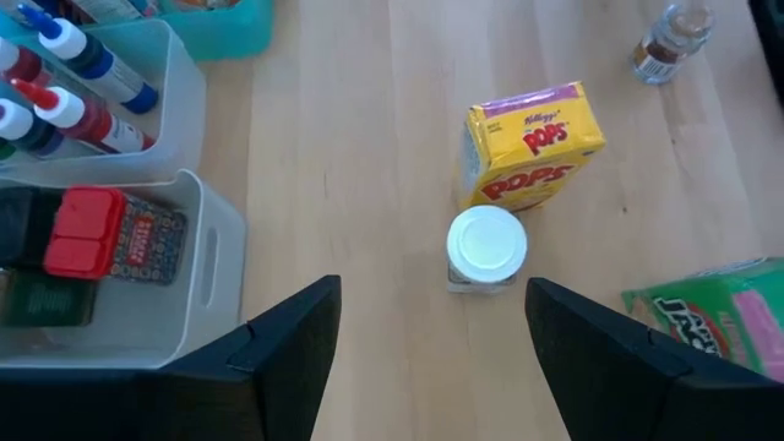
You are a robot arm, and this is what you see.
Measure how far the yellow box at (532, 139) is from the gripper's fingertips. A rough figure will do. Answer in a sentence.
The gap between the jaw tips and the yellow box at (532, 139) is about 14 cm.
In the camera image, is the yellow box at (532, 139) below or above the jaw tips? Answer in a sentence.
In the camera image, the yellow box at (532, 139) is above the jaw tips.
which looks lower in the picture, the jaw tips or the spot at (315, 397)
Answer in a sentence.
The spot at (315, 397) is lower in the picture.
